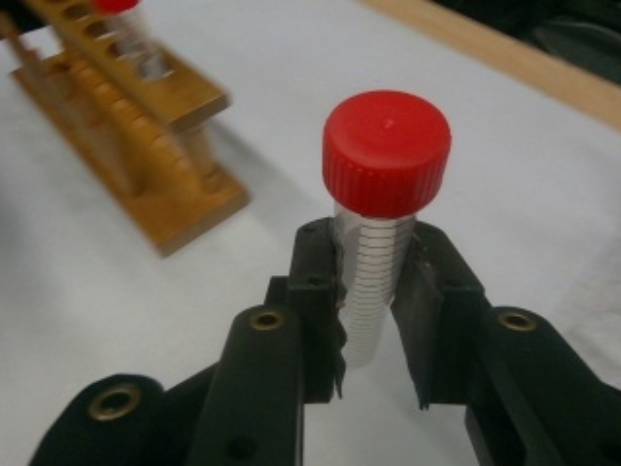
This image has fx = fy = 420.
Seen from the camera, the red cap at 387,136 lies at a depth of 56 mm.
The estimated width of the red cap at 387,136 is 16 mm.
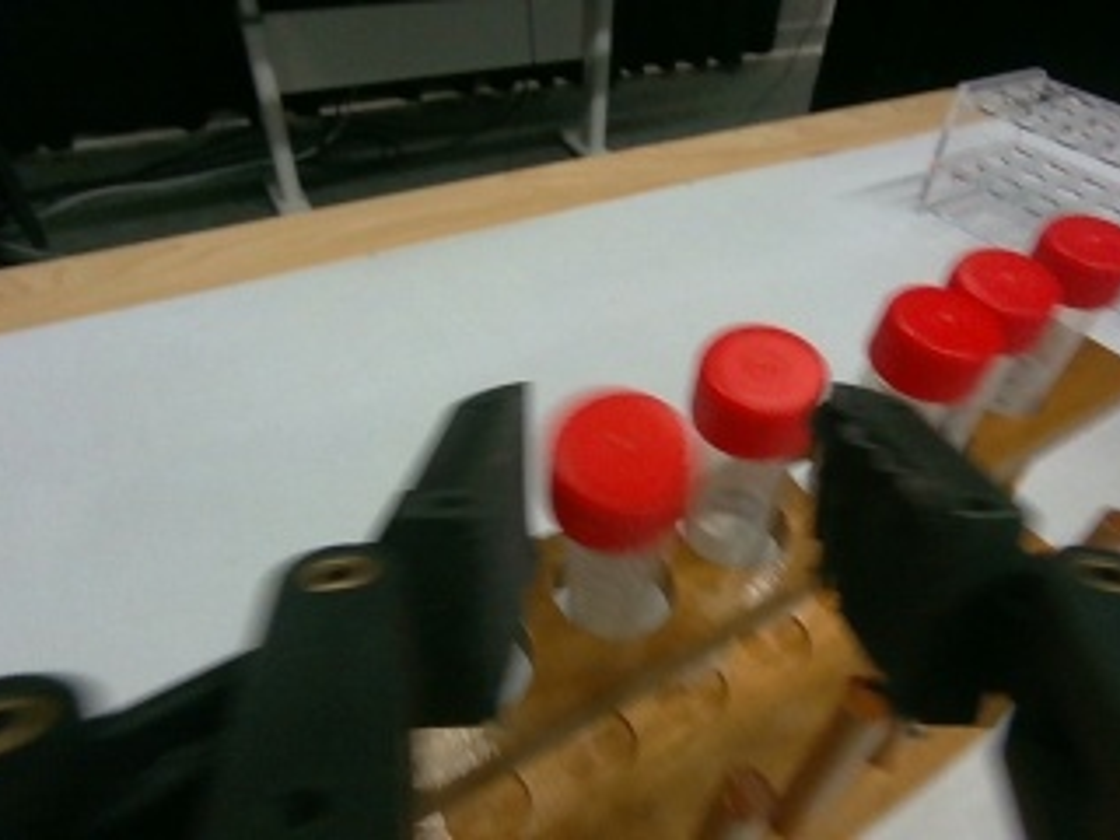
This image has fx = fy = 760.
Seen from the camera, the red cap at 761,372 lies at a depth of 116 mm.
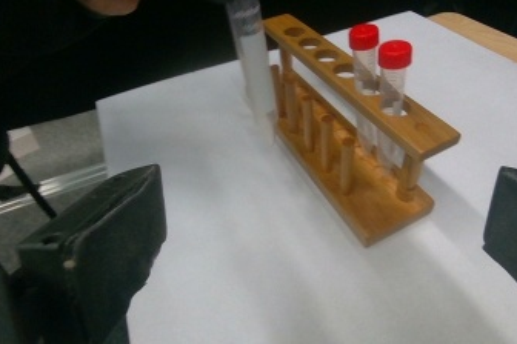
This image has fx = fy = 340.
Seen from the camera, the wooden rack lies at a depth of 268 mm.
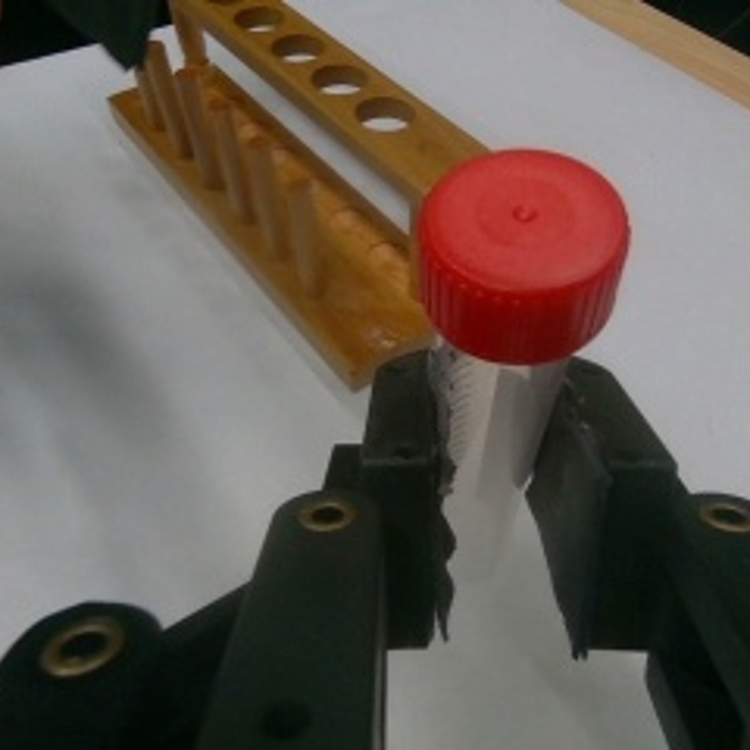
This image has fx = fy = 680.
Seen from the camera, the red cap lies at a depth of 55 mm.
